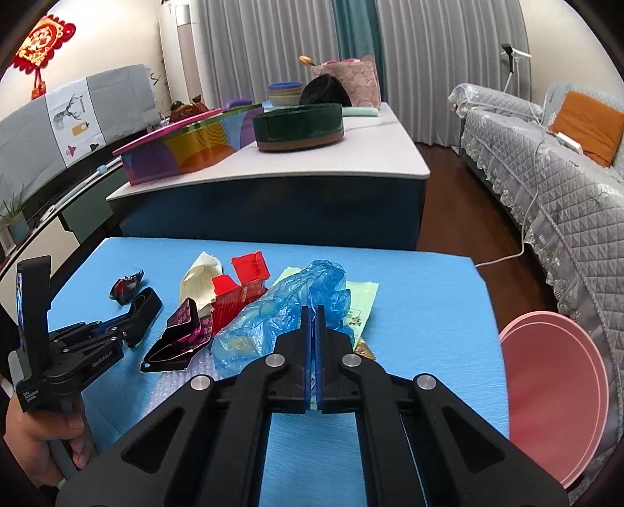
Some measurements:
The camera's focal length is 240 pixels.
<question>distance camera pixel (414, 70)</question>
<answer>1.330 m</answer>
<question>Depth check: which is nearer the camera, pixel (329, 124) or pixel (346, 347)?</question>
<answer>Pixel (346, 347)</answer>
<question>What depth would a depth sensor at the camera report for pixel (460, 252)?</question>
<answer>0.703 m</answer>
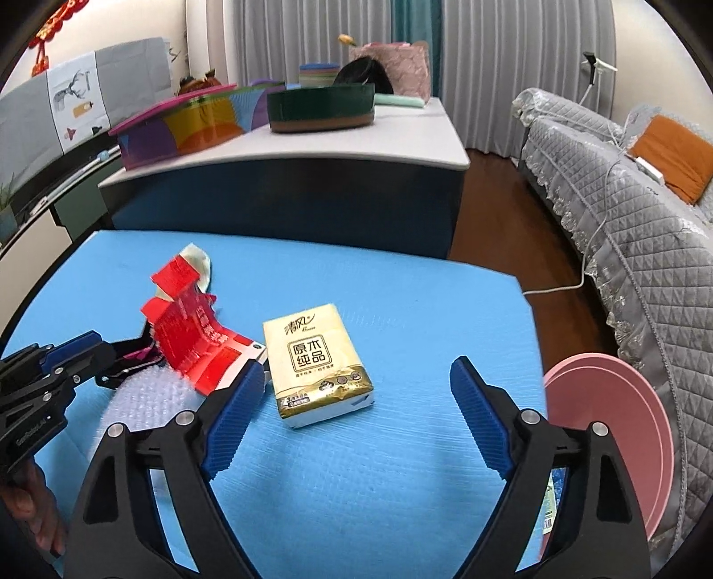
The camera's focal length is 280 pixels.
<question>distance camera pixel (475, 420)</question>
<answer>0.084 m</answer>
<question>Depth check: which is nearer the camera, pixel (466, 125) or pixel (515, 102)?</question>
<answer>Pixel (515, 102)</answer>
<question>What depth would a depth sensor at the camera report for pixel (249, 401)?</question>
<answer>0.096 m</answer>
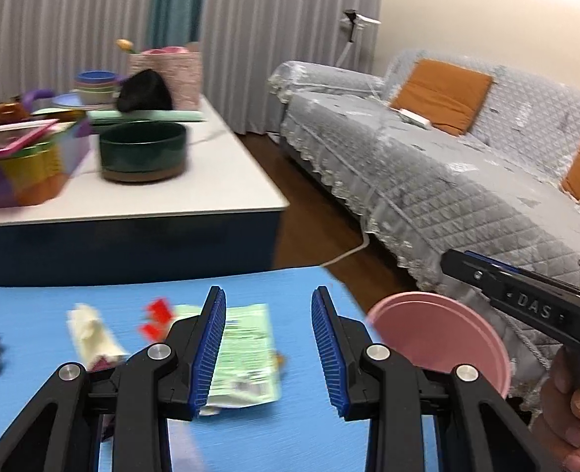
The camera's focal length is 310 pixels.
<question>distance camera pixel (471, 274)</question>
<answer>0.168 m</answer>
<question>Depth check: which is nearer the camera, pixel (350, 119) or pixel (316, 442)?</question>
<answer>Pixel (316, 442)</answer>
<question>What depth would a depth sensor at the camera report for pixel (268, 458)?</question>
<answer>0.204 m</answer>
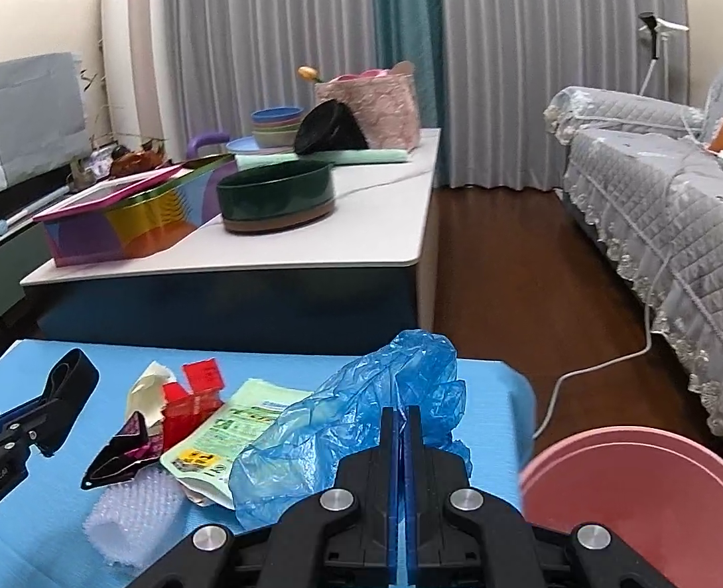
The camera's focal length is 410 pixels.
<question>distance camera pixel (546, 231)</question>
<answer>1.489 m</answer>
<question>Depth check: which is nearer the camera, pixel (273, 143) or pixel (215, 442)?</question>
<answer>Pixel (215, 442)</answer>
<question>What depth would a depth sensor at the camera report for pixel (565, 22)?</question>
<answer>1.534 m</answer>
